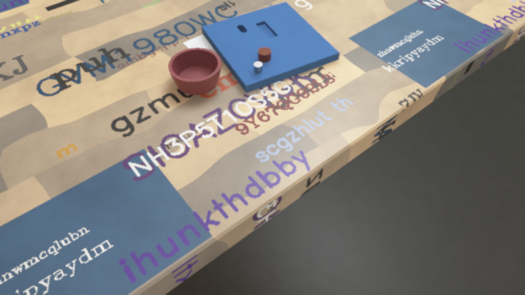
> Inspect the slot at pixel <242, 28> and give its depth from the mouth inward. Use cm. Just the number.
0.7
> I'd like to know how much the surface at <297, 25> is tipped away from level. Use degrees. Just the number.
0
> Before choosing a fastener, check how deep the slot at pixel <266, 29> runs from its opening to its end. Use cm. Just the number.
0.4
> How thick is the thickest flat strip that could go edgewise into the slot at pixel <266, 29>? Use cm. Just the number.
1.2
